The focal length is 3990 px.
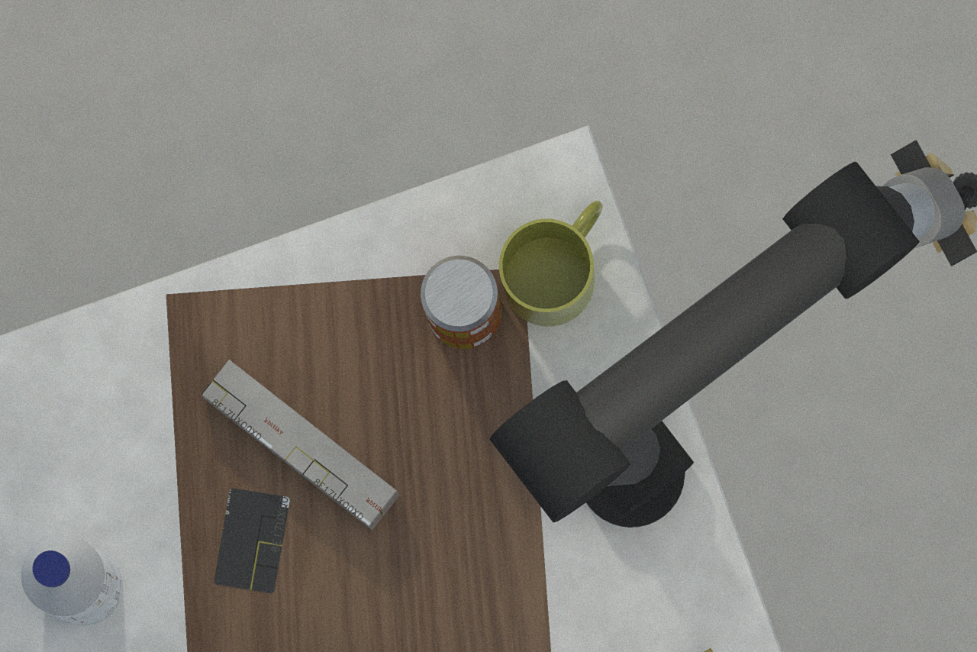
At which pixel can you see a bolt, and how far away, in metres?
(967, 188), 3.294 metres

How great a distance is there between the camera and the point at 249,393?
11.433 feet

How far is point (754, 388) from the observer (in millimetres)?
4288

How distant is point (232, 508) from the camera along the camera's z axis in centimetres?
351.5

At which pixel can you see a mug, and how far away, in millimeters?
(549, 269), 3531 millimeters

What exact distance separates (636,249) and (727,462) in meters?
0.251

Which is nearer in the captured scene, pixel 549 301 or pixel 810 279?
pixel 810 279

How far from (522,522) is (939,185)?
21.39 inches

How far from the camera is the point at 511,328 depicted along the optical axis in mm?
3529

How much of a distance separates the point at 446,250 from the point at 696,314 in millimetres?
607

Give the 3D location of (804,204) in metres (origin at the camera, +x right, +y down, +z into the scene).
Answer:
(0.239, -0.091, 3.013)

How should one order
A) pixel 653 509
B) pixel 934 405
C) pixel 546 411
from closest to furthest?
pixel 546 411, pixel 653 509, pixel 934 405

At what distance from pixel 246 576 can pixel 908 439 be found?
40.14 inches

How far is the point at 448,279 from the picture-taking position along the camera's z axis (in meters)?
3.414

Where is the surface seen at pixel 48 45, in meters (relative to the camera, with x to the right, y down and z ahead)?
(-0.482, -0.307, 4.366)

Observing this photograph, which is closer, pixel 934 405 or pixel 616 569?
pixel 616 569

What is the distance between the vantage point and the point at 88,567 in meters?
3.351

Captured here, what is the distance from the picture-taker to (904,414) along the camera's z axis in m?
4.278

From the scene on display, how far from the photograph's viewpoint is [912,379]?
4.283 metres
